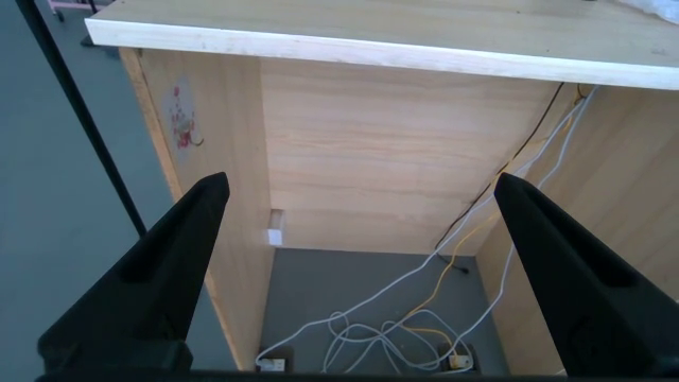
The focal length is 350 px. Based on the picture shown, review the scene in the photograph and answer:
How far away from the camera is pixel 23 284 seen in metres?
1.032

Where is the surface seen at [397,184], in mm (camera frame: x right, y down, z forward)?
(163, -43, 1055)

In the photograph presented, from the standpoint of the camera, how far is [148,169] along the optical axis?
1.398m

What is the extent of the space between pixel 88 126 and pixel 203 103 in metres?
0.423

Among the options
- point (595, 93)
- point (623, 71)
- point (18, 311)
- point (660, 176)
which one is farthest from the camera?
point (18, 311)

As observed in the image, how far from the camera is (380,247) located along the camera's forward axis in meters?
1.277

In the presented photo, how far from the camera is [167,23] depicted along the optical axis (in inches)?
9.24

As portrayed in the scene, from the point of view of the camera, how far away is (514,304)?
42.28 inches

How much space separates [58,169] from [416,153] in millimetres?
1285

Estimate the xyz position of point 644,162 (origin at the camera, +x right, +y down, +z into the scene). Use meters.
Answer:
(0.578, -0.069, 0.689)

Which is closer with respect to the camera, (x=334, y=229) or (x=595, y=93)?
(x=595, y=93)

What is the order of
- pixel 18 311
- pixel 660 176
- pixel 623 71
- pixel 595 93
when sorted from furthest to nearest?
pixel 18 311
pixel 595 93
pixel 660 176
pixel 623 71

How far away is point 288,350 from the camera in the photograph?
106.1 cm

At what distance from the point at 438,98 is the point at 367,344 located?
741 mm

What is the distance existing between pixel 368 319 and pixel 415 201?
0.405 meters

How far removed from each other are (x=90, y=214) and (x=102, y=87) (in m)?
0.808

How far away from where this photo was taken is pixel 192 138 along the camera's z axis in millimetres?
410

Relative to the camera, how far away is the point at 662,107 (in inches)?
26.07

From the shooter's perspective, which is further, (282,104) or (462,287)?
(462,287)

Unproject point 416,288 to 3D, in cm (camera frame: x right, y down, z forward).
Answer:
(25.3, 30.4, 121.8)

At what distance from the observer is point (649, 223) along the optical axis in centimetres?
67.4

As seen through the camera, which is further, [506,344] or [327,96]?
[506,344]

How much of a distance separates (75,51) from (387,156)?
72.31 inches
